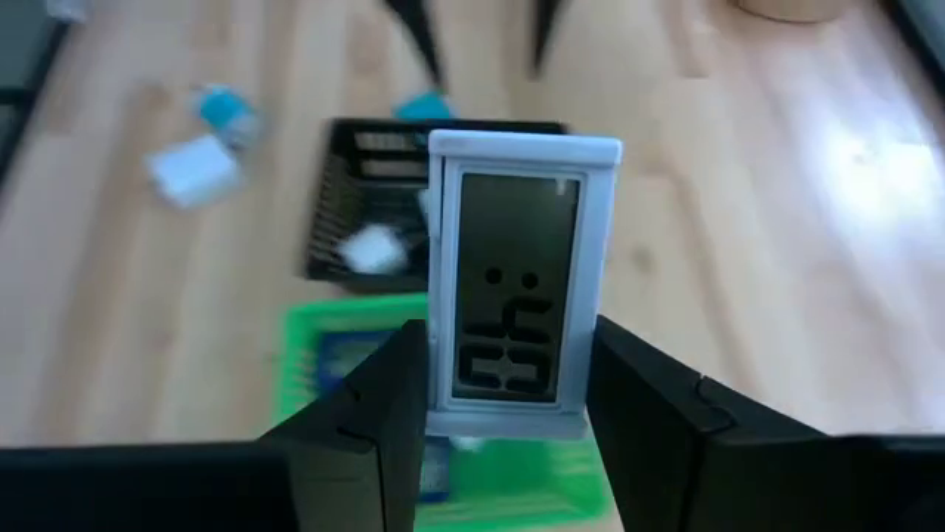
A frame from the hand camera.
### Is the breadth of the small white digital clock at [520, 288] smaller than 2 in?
Yes

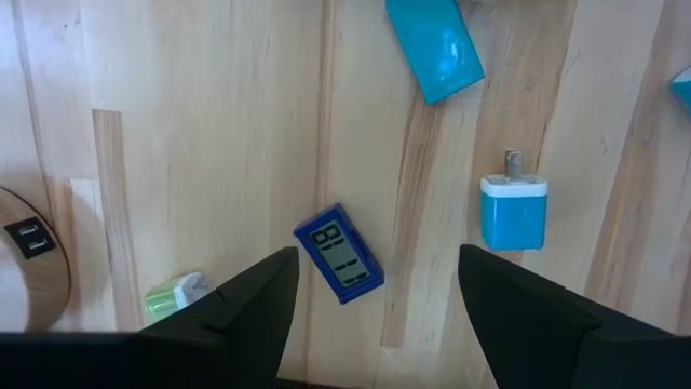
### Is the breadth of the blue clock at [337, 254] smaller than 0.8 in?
No

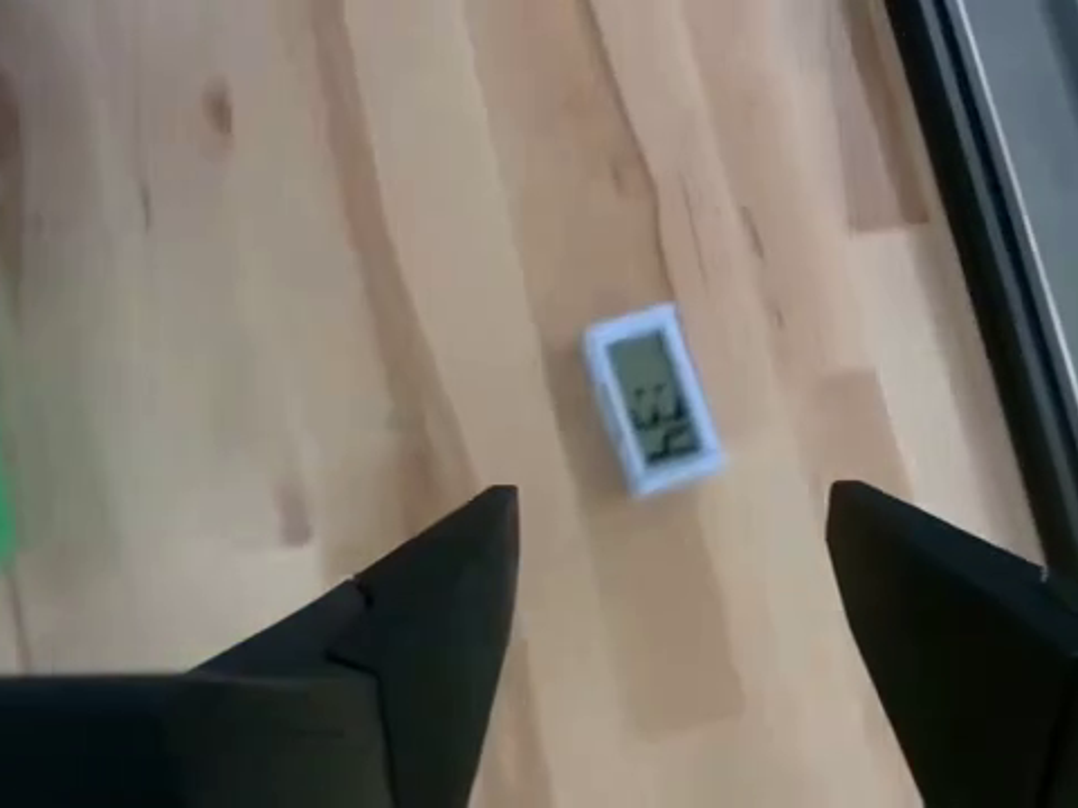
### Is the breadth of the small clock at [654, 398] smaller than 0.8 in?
No

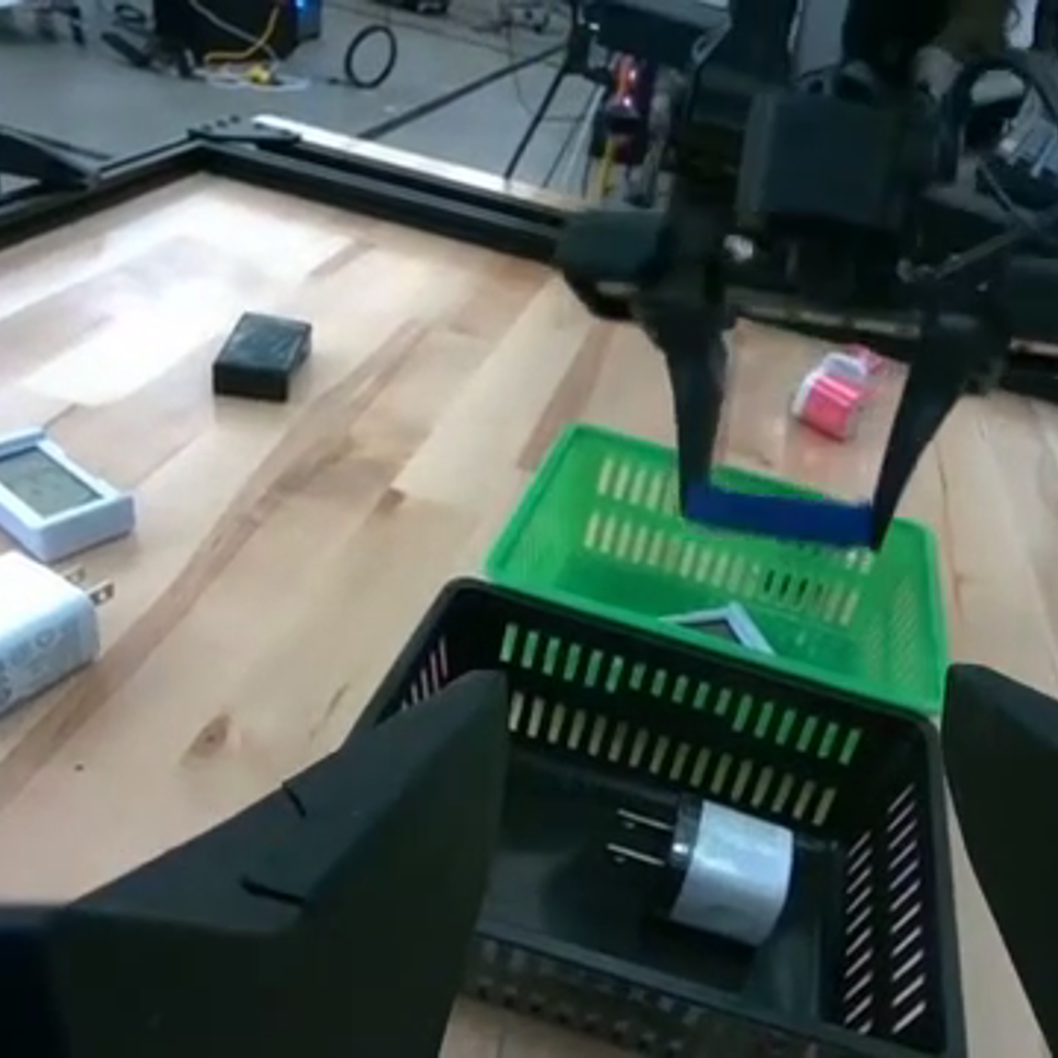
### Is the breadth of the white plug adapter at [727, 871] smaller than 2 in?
Yes

